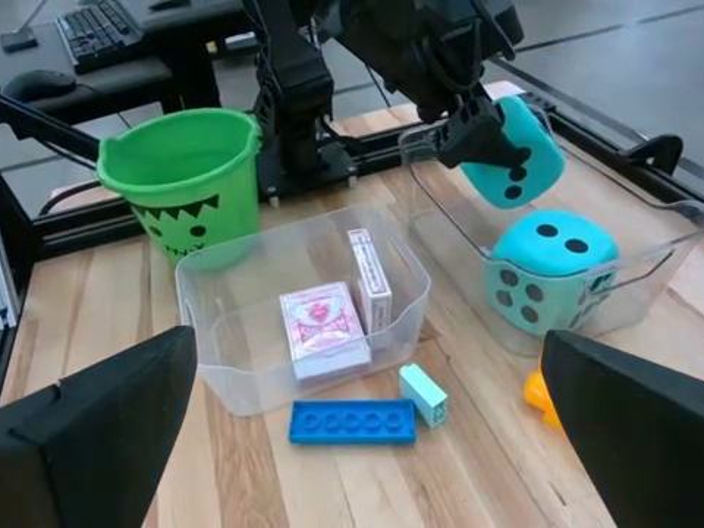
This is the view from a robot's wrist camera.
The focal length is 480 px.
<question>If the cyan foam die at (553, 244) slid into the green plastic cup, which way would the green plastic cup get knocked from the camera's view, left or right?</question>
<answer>Left.</answer>
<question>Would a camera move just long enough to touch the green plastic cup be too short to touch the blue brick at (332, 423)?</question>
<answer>No.</answer>
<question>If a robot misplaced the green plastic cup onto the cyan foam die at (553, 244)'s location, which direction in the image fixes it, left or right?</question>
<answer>Left.</answer>
